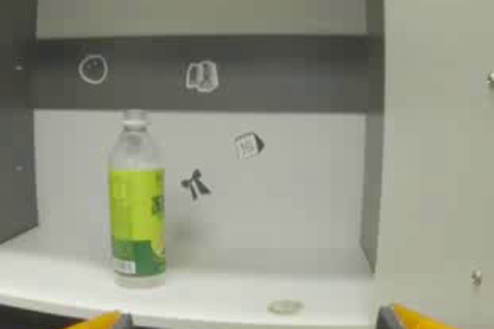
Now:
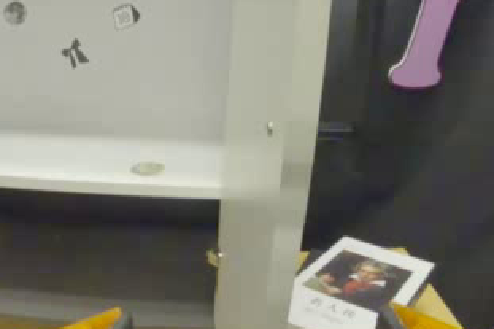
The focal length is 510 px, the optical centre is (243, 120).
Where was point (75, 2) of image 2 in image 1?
[195, 130]
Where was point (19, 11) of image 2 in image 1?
[135, 138]
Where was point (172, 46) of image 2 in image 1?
[302, 173]
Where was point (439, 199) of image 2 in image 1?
out of view
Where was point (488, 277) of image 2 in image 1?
out of view
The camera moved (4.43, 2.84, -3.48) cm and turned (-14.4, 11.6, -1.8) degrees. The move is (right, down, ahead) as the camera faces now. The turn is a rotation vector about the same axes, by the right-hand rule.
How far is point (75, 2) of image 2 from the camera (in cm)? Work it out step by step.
Same point in image 1: (195, 130)
Lens distortion: too large to triangulate
Estimated depth ≈ 71.6 cm
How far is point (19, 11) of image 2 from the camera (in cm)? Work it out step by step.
Same point in image 1: (135, 138)
Lens distortion: too large to triangulate
Estimated depth ≈ 71.1 cm
